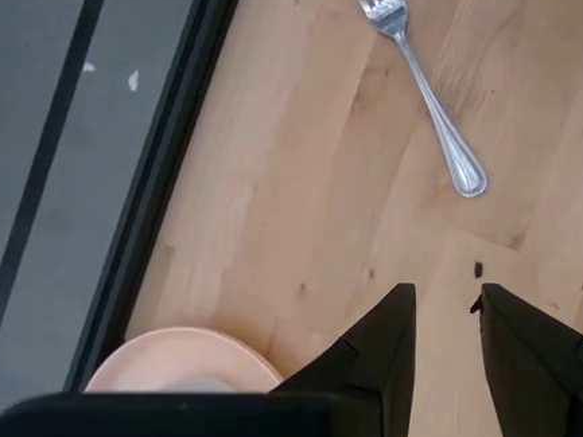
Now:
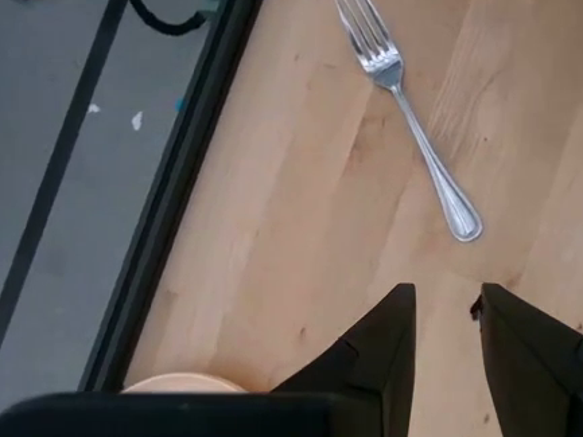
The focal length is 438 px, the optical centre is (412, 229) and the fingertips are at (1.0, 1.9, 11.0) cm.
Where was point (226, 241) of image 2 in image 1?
[224, 196]
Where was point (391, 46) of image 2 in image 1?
out of view
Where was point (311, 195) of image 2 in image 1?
[312, 149]
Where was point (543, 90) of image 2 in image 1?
[554, 38]
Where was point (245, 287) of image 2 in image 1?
[245, 242]
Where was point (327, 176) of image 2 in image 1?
[329, 129]
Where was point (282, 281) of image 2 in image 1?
[282, 236]
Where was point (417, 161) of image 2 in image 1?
[421, 113]
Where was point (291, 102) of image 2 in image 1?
[290, 51]
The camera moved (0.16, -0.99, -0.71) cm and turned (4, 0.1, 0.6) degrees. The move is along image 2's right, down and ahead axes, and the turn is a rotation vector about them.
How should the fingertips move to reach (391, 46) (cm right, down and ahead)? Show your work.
Match in image 1: out of view, so can't triangulate
Depth by eye ≈ 31.3 cm
Right of the camera = (x - centre x) · depth / focal length = (391 - 412) · 31.3 / 438 = -1.5 cm
Down from the camera = (y - centre y) · depth / focal length = (46 - 229) · 31.3 / 438 = -13.1 cm
From the fingertips = (right, down, depth) - fingertips = (-1.5, -13.1, 31.3) - (1.0, 1.9, 11.0) = (-2.5, -15.0, 20.3) cm
Would closing now pinch that exact spot? no
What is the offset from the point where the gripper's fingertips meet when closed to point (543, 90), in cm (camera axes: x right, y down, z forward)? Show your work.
Match in image 1: (554, 38)
Lens distortion: small, but there's too little parallax to triangulate reliably
Depth by eye ≈ 29.5 cm
Right of the camera = (x - centre x) · depth / focal length = (543 - 412) · 29.5 / 438 = 8.8 cm
Down from the camera = (y - centre y) · depth / focal length = (90 - 229) · 29.5 / 438 = -9.4 cm
From the fingertips = (right, down, depth) - fingertips = (8.8, -9.4, 29.5) - (1.0, 1.9, 11.0) = (7.8, -11.3, 18.5) cm
Would closing now pinch that exact spot? no
